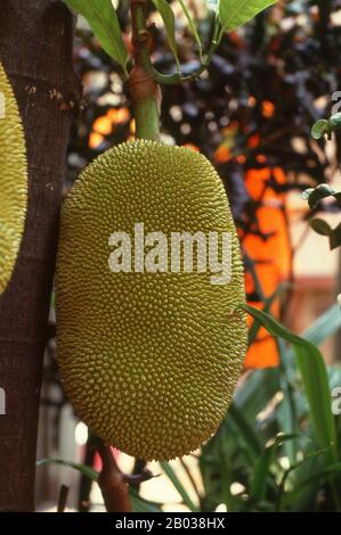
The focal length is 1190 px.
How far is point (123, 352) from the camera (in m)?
1.399
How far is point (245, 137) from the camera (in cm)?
228.7
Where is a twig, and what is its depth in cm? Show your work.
Location: (112, 482)
Edge pixels: (100, 441), (120, 511)
Apparent size = √((120 − 100)² + (511 − 441)²) = 73 px
Real size ≈ 9.6 cm
Distance = focal length × real size / apparent size = 1190 × 9.6 / 73 = 156.5 cm
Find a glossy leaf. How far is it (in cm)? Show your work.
Location: (309, 379)
Edge pixels: (251, 306), (335, 455)
Apparent size = √((335 − 251)² + (455 − 306)²) = 171 px
Real size ≈ 24.3 cm
Distance = focal length × real size / apparent size = 1190 × 24.3 / 171 = 169.1 cm
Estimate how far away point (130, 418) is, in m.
1.379
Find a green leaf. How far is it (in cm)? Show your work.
Location: (94, 477)
Edge pixels: (41, 459), (160, 511)
Apparent size = √((160 − 41)² + (511 − 459)²) = 130 px
Real size ≈ 19.7 cm
Distance = focal length × real size / apparent size = 1190 × 19.7 / 130 = 180.3 cm
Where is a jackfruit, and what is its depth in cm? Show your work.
Location: (154, 311)
Edge pixels: (140, 140), (156, 459)
Apparent size = √((156 − 140)² + (459 − 140)²) = 319 px
Real size ≈ 38.1 cm
Distance = focal length × real size / apparent size = 1190 × 38.1 / 319 = 142.1 cm
